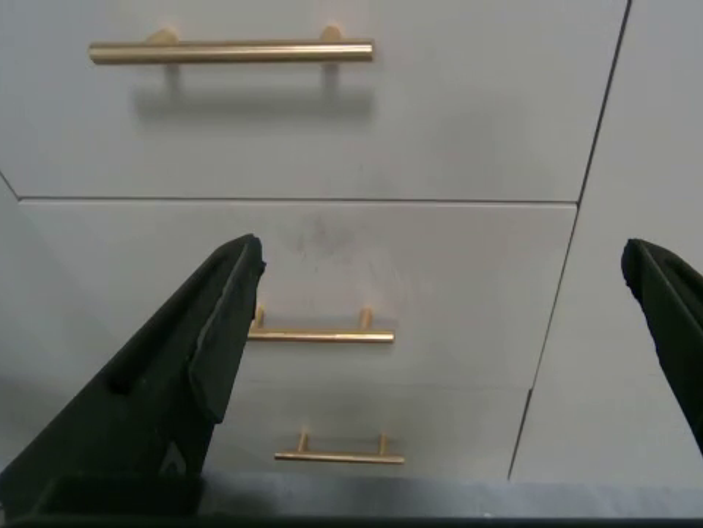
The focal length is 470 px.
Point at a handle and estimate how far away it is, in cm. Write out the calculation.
Location: (160, 50)
Opposite edges: (90, 47), (372, 44)
Size in pixels = sqrt((372 - 90)**2 + (47 - 44)**2) = 282 px
True size ~ 14.8 cm
Depth = focal length * true size / size in pixels = 470 * 14.8 / 282 = 24.7 cm
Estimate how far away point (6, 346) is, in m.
0.46
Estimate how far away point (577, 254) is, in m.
0.39
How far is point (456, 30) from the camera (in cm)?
26.5
